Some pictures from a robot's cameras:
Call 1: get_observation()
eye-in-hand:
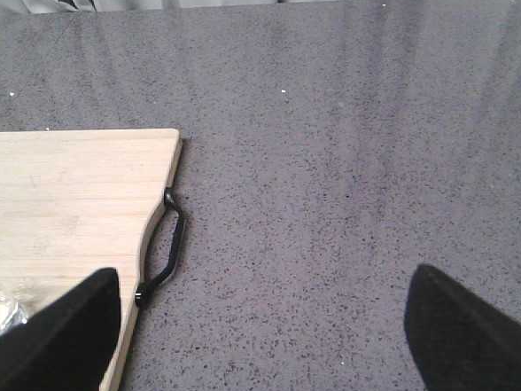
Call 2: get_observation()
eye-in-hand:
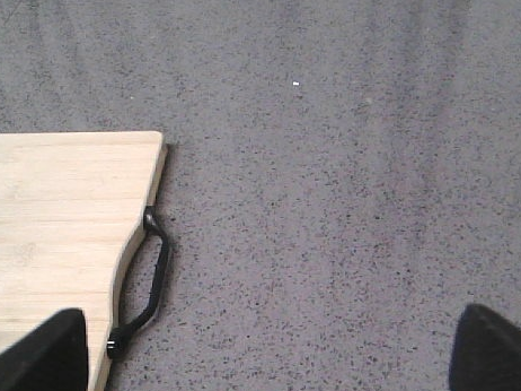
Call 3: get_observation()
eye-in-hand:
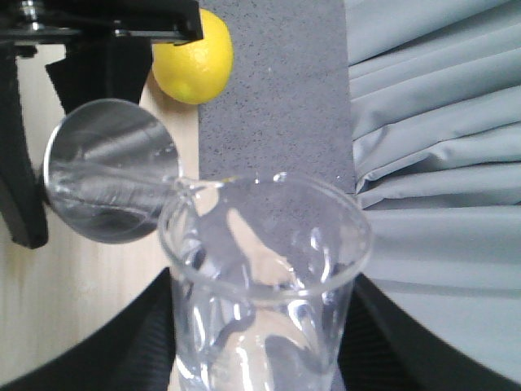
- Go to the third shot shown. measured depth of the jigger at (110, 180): 143 millimeters
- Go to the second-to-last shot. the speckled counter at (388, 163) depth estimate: 430 millimeters
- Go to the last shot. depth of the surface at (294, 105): 522 millimeters
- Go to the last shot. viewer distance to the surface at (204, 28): 311 millimeters
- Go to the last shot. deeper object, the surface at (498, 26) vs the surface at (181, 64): the surface at (498, 26)
